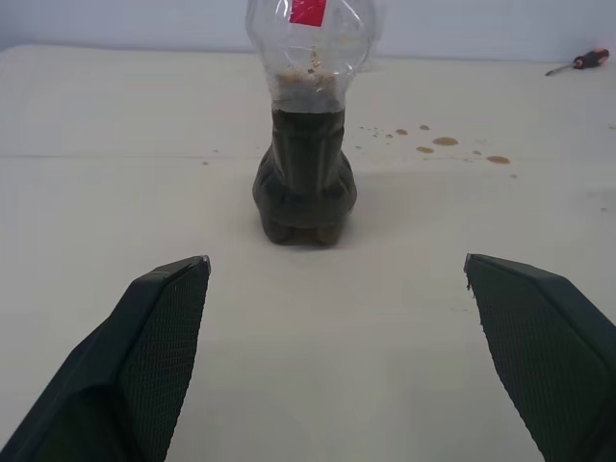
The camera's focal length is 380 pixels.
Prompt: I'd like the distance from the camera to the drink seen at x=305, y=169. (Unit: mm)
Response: 195 millimeters

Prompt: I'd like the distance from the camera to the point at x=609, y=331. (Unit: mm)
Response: 64 millimeters

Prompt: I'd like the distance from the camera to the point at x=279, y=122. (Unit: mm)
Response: 186 millimeters

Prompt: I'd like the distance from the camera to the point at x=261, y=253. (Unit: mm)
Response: 215 millimeters

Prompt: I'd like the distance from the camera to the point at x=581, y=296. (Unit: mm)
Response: 72 millimeters

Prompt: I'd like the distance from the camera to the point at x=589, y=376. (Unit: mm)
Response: 61 millimeters

